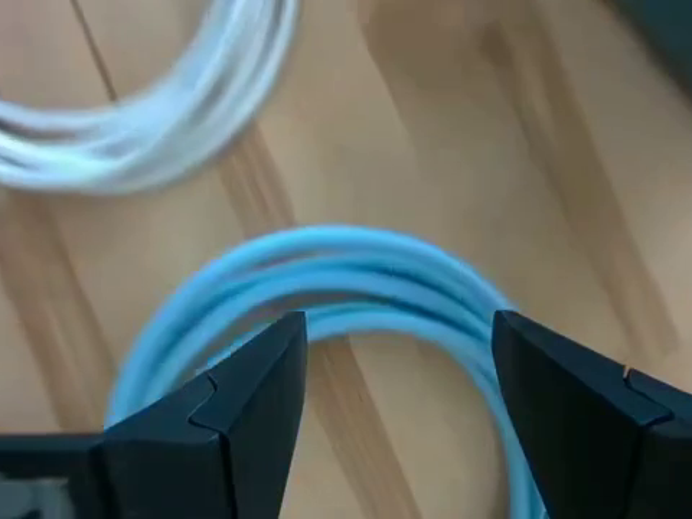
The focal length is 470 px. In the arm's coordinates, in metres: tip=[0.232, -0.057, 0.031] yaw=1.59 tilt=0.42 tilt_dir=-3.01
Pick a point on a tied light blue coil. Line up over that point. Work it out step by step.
Tied light blue coil: at (418, 294)
Spot straight below the gripper: (405, 323)
Error right in the picture ≈ 0.004 m
Error up in the picture ≈ 0.009 m
Picture right, in the arm's axes = (cos(yaw), sin(yaw)) = (cos(1.59), sin(1.59)) = (-0.019, 1.000)
Picture up, in the arm's axes = (-sin(yaw), cos(yaw)) = (-1.000, -0.019)
Move = error right · picture right + error up · picture up = 0.004 · (-0.019, 1.000) + 0.009 · (-1.000, -0.019) = (-0.009, 0.004) m
Goal = tip + move = (0.232, -0.057) + (-0.009, 0.004) = (0.223, -0.053) m
Distance to move = √((-0.009)² + 0.004²) = 0.010 m
Lined up before moving (within 0.02 m)? 0.010 < 0.02, so yes
